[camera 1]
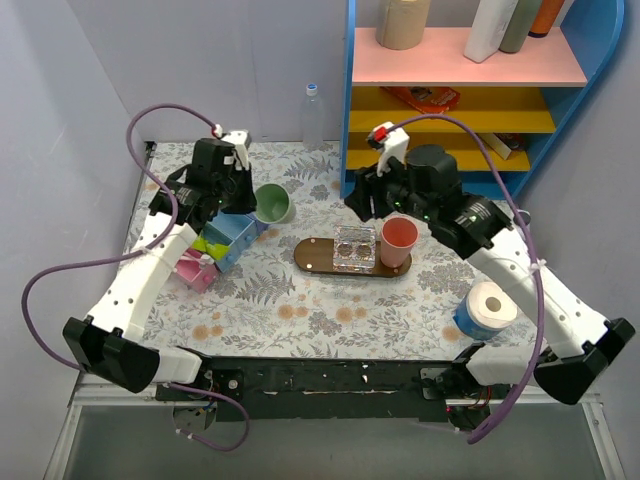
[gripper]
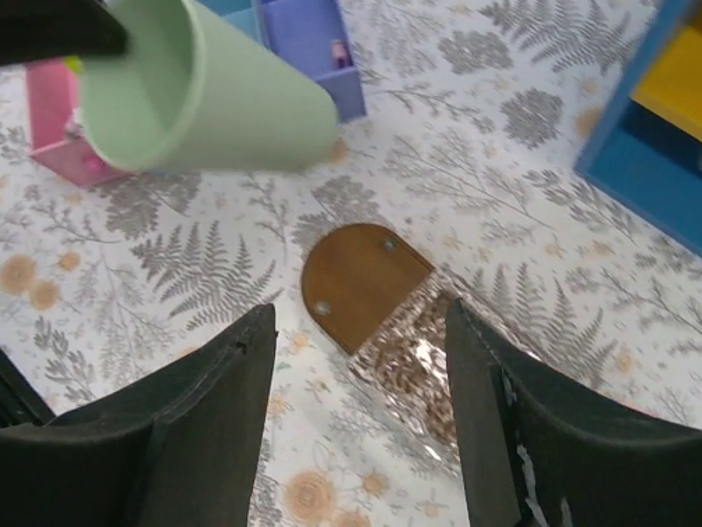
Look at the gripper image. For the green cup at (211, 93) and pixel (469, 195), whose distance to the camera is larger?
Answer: Pixel (469, 195).
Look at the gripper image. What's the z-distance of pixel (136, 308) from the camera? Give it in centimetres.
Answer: 51.4 centimeters.
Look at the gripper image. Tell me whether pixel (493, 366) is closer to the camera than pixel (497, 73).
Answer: Yes.
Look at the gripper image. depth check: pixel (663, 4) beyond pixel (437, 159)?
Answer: No.
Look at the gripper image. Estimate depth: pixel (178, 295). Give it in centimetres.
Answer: 51.1 centimeters.
